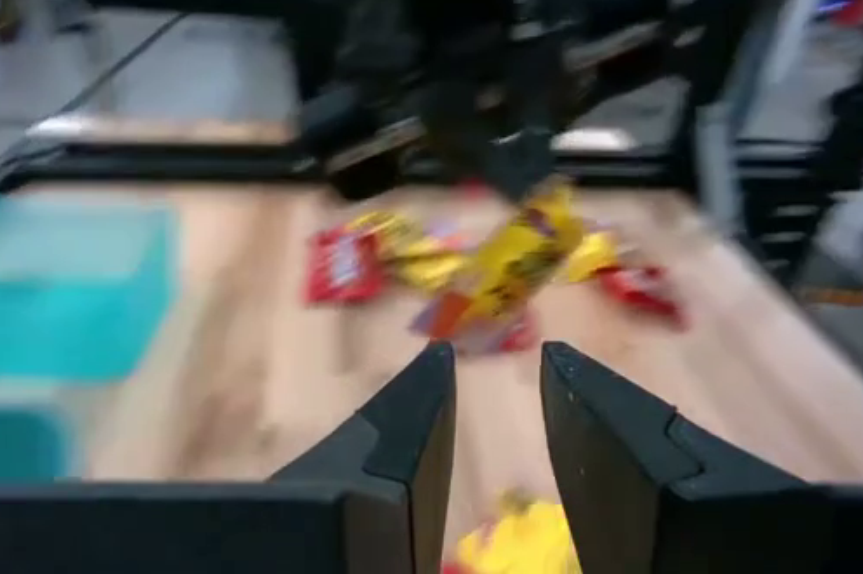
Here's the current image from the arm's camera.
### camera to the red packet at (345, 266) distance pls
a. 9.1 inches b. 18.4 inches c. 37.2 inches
b. 18.4 inches

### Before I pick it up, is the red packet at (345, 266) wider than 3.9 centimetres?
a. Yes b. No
a. Yes

